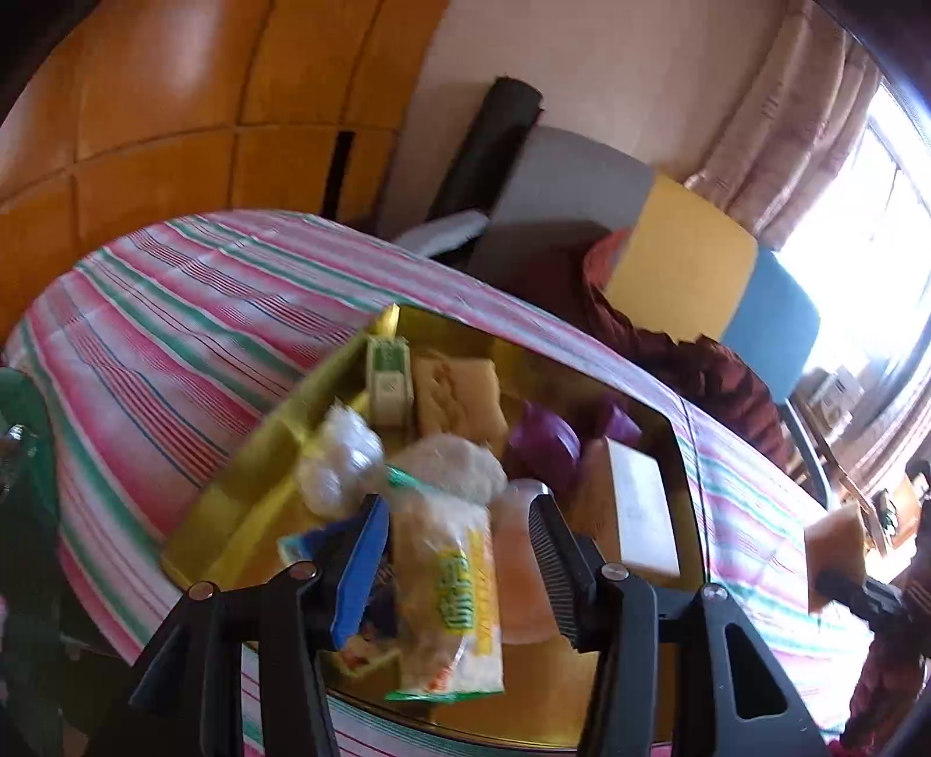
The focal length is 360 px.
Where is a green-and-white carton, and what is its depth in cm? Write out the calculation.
Position in the image: (390, 379)
Edge pixels: (366, 381), (411, 381)
Apparent size = 411 - 366 = 45 px
Real size ≈ 3.1 cm
Distance = focal length * real size / apparent size = 360 * 3.1 / 45 = 24.8 cm
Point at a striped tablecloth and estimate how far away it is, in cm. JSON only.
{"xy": [175, 326], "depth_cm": 25.9}
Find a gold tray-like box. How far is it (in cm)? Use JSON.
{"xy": [233, 513], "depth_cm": 16.1}
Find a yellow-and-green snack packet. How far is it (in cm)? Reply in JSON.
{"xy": [448, 589], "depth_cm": 12.9}
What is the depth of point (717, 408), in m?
0.59
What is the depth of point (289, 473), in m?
0.21
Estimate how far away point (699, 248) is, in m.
0.75
